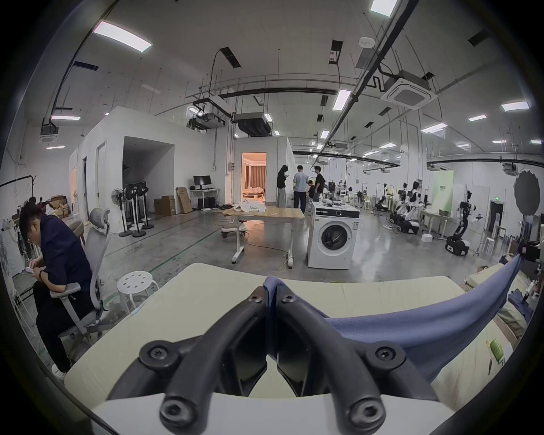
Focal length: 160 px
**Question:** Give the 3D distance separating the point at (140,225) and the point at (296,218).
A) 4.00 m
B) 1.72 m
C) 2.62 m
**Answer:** A

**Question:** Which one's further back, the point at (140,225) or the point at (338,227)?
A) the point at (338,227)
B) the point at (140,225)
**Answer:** B

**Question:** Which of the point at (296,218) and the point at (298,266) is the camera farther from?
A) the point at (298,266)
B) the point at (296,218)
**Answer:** A

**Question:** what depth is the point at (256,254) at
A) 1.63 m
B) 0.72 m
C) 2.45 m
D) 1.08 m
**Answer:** C

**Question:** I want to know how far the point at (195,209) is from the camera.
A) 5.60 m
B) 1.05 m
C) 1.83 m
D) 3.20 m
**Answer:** A

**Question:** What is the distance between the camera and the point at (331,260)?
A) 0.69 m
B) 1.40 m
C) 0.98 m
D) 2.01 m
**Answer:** D

